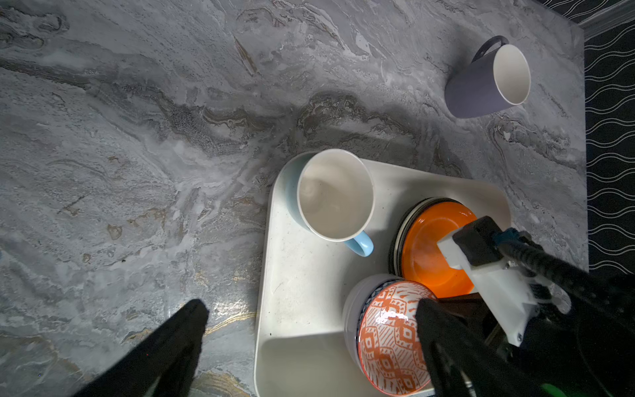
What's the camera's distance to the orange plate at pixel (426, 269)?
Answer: Seen from the camera, the orange plate lies at a depth of 332 millimetres.
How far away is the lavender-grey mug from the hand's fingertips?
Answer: From the end effector fingertips to the lavender-grey mug it is 407 millimetres.
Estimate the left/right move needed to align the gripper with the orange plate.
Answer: Relative to the jaws, the side-to-side position of the orange plate is 174 millimetres right.
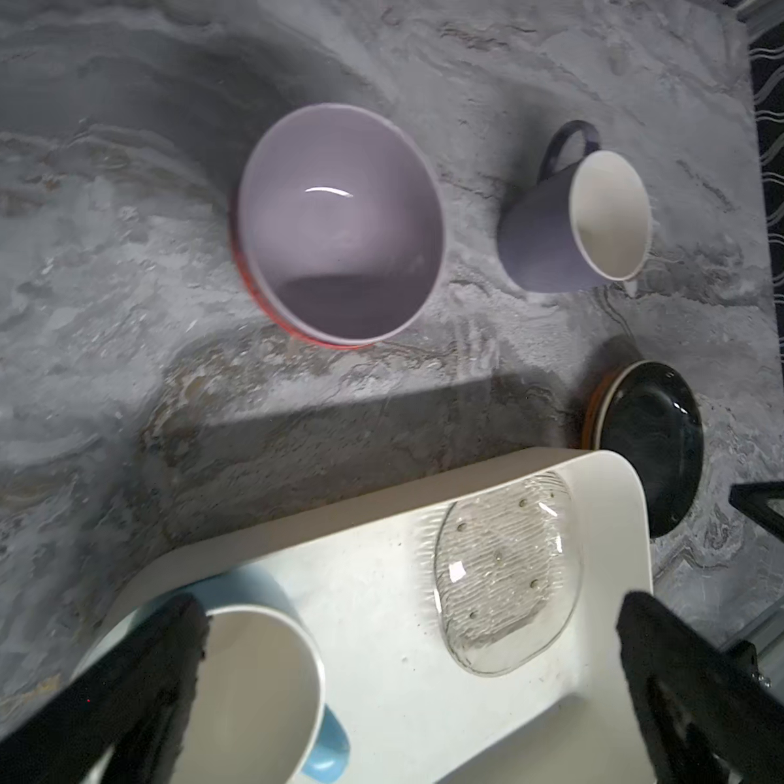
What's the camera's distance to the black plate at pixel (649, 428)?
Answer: Seen from the camera, the black plate lies at a depth of 441 millimetres.
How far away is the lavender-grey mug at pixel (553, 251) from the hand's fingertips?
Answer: From the end effector fingertips to the lavender-grey mug it is 281 millimetres.
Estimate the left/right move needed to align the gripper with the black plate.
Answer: Relative to the jaws, the side-to-side position of the black plate is 241 millimetres right.
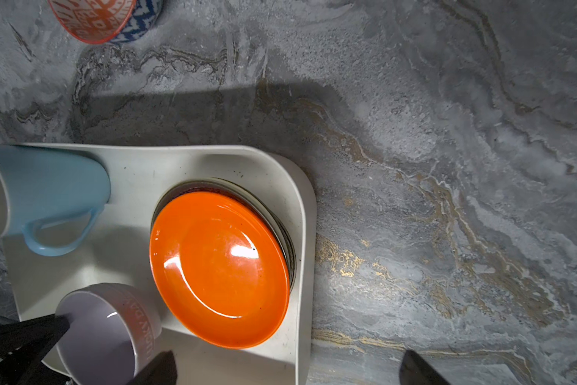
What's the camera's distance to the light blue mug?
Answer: Seen from the camera, the light blue mug lies at a depth of 232 millimetres.
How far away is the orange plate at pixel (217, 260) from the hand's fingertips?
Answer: From the end effector fingertips to the orange plate at pixel (217, 260) it is 172 millimetres.
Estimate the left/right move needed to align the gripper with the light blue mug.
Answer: Relative to the jaws, the side-to-side position of the light blue mug is 239 millimetres left.
